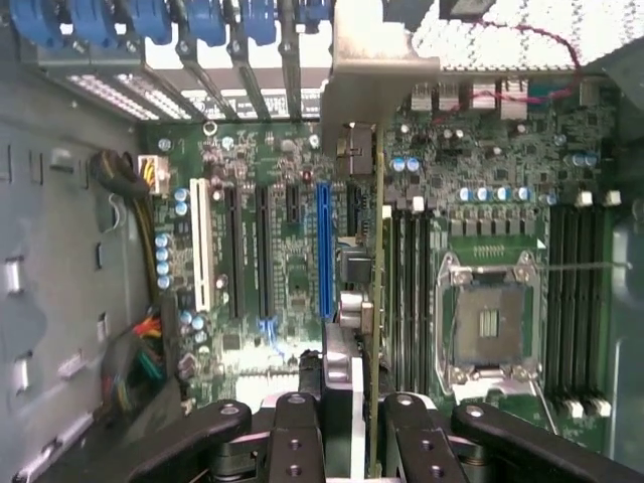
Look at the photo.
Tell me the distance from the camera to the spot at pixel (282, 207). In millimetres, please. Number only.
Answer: 269
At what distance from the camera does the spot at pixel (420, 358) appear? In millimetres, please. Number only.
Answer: 280
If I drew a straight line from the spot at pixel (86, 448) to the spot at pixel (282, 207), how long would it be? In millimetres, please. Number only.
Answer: 169
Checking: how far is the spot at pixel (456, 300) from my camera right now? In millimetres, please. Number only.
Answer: 277
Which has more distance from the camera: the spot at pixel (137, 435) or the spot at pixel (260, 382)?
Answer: spot at pixel (260, 382)
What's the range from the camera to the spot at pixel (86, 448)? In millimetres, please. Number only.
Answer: 173
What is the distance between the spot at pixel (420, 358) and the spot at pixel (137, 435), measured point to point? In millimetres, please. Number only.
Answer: 183
